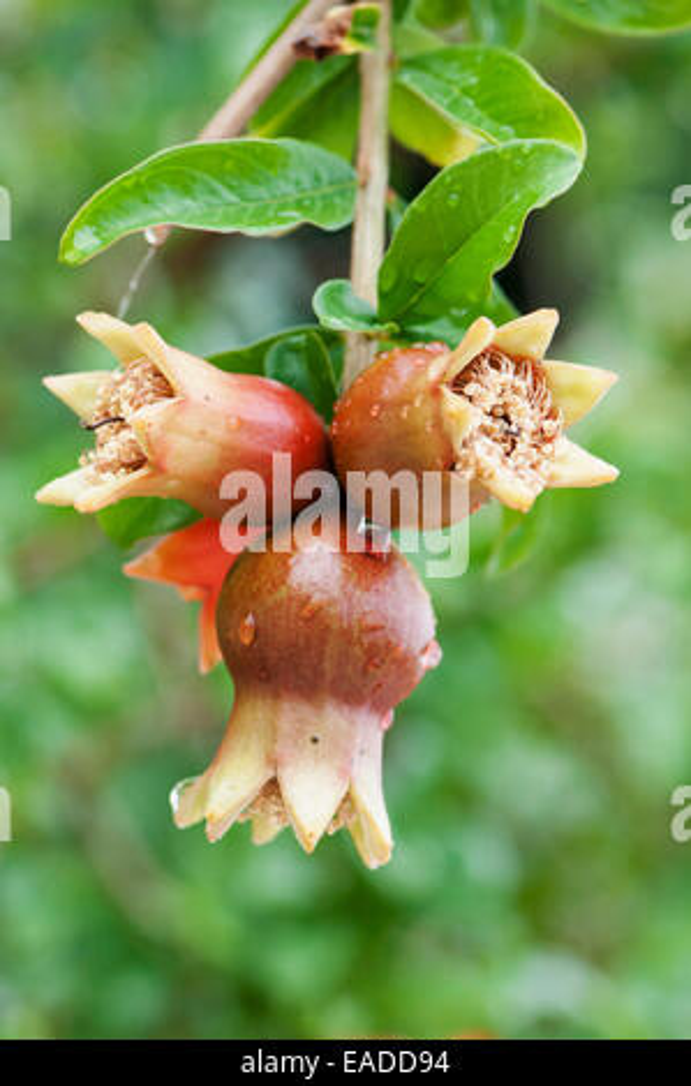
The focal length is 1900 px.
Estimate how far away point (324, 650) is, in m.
0.248
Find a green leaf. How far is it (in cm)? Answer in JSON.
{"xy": [218, 192], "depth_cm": 26.8}
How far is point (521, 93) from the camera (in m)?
0.280
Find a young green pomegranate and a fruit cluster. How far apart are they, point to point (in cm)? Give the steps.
Young green pomegranate: at (313, 687), depth ≈ 25.0 cm
Fruit cluster: at (315, 583), depth ≈ 24.8 cm
Gap across the image ≈ 1.4 cm
Depth gap = 25.0 - 24.8 = 0.2 cm
Total distance = √(gap across the image² + depth gap²) = √(1.4² + 0.2²) = 1.4 cm
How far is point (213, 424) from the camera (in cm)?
25.5
